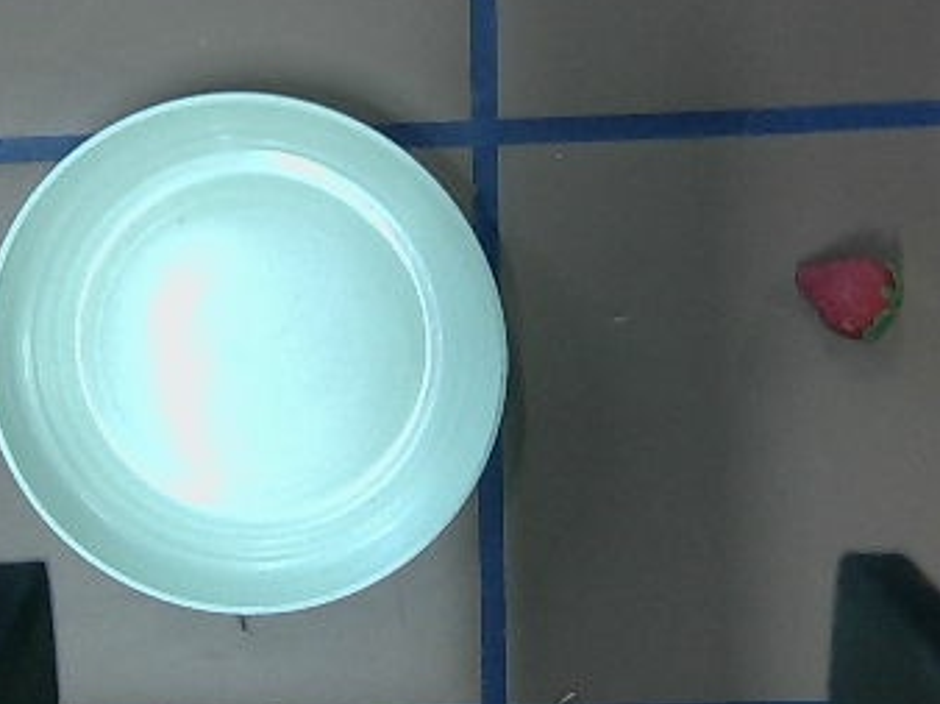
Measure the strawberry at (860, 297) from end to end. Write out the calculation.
Physical size: about 3.3 cm
Edges: (805, 297), (899, 297)
Size in the image = 899 - 805 = 94 px
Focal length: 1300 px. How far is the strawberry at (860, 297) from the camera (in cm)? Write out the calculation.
Distance = focal length * physical size / size in the image = 1300 * 3.3 / 94 = 45.6 cm
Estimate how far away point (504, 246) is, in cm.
50.0
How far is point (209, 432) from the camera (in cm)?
50.8
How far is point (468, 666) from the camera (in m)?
0.526
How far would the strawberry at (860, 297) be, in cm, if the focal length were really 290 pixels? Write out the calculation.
Distance = focal length * physical size / size in the image = 290 * 3.3 / 94 = 10.2 cm
